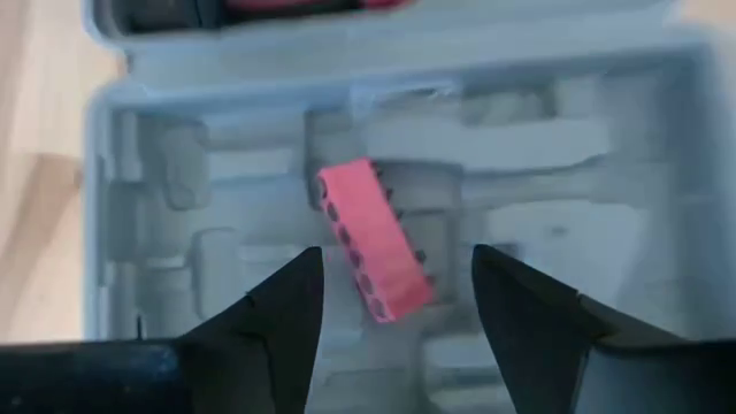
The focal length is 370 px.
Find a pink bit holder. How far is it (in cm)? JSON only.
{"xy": [376, 239], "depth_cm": 11.0}
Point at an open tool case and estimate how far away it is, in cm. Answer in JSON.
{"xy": [151, 219], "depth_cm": 12.6}
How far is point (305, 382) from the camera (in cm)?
8.5
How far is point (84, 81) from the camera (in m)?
0.142
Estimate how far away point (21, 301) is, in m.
0.134
